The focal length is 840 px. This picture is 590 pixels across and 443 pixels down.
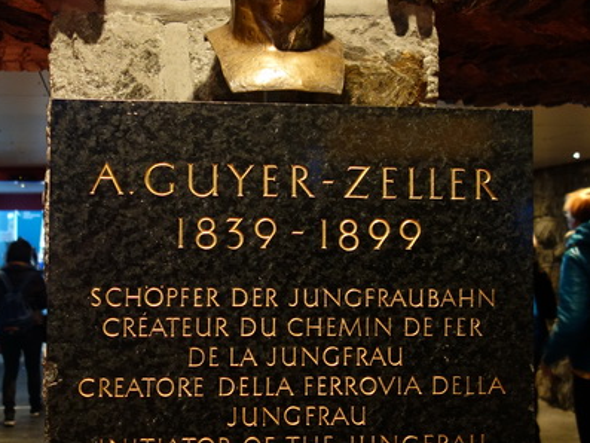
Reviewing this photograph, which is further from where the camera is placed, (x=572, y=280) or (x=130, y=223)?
(x=572, y=280)

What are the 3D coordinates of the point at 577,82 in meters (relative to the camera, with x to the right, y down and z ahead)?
(0.74, -0.37, 2.23)

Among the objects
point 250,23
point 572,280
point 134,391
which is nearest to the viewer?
point 134,391

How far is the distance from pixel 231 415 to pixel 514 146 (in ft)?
1.97

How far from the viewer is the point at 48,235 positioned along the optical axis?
49.3 inches

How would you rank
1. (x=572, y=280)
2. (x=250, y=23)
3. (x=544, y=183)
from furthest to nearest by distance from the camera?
(x=544, y=183)
(x=572, y=280)
(x=250, y=23)

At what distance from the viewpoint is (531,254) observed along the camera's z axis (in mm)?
1339

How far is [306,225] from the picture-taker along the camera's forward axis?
4.19 ft

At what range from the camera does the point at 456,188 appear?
1.32 metres

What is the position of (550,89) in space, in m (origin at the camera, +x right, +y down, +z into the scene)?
(0.68, -0.35, 2.28)

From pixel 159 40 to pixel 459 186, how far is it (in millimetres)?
632

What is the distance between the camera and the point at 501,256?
1.32 meters

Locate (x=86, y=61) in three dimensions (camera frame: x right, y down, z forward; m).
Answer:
(-0.39, -0.30, 1.52)

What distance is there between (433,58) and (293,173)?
19.9 inches

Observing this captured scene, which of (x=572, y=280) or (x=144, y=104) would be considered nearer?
(x=144, y=104)

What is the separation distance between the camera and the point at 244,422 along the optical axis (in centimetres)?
125

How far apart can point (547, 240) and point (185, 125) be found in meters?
6.23

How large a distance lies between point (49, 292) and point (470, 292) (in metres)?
0.64

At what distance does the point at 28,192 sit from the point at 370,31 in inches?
353

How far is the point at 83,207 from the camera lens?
1.23m

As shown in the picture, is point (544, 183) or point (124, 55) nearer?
point (124, 55)

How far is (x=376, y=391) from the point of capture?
1285 millimetres

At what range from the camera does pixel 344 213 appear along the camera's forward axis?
1284mm
